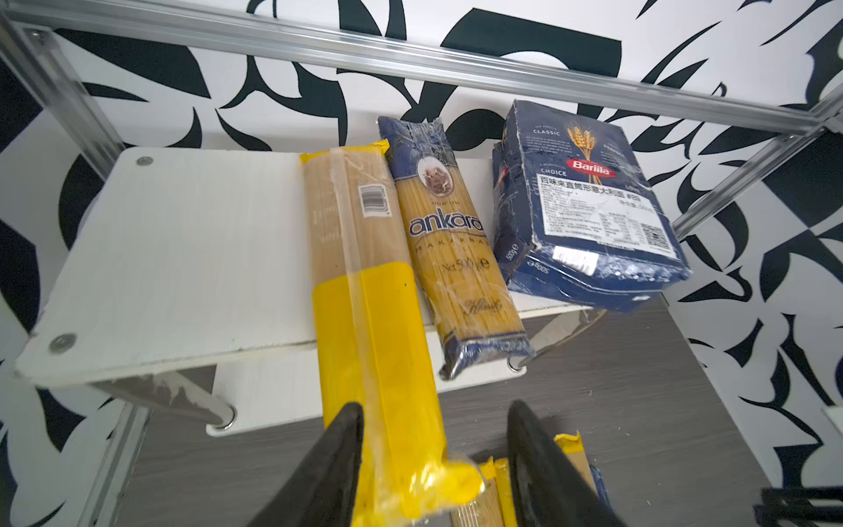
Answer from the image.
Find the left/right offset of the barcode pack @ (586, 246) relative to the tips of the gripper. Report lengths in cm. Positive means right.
12.4
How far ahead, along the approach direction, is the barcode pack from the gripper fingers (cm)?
14.9
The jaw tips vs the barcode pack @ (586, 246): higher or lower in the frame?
lower
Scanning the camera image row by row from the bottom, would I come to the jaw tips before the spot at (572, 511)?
no
